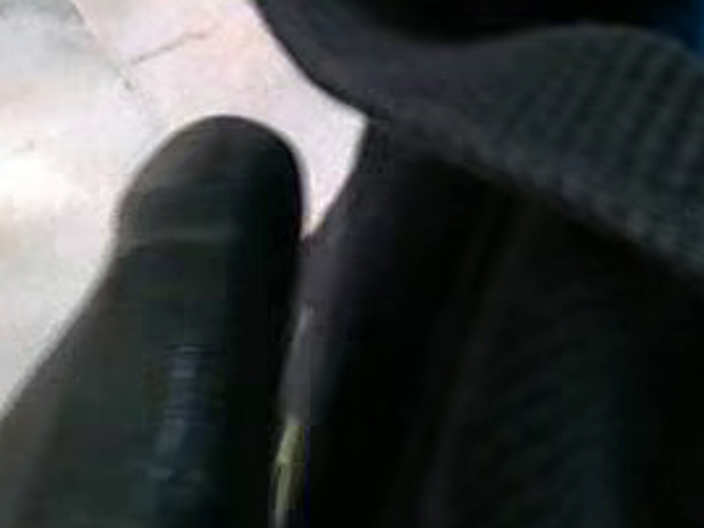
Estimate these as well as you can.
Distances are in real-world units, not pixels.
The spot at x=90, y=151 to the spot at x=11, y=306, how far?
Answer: They're about 5.3 inches apart.
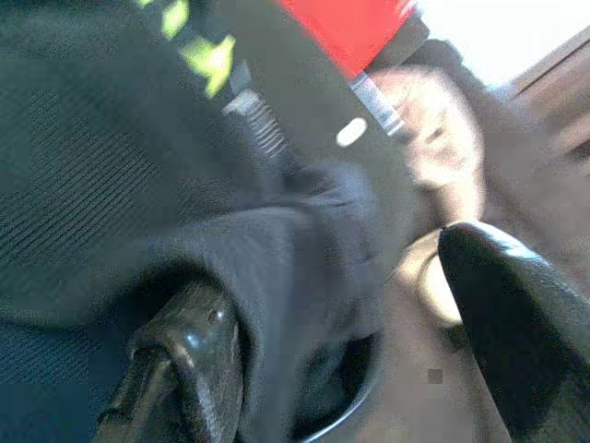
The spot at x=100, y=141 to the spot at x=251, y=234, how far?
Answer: They're about 1.9 inches apart.
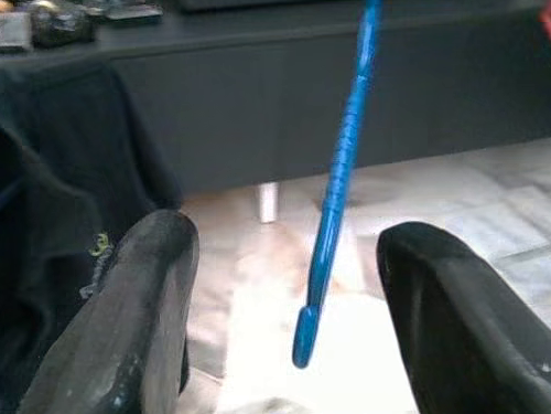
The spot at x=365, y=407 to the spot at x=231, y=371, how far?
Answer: They're about 10.6 inches apart.
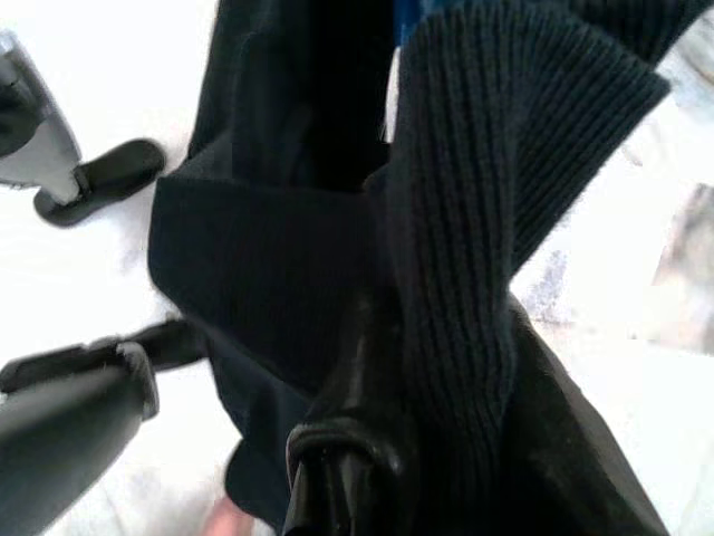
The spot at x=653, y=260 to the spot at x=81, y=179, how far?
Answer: They're about 37.7 inches apart.
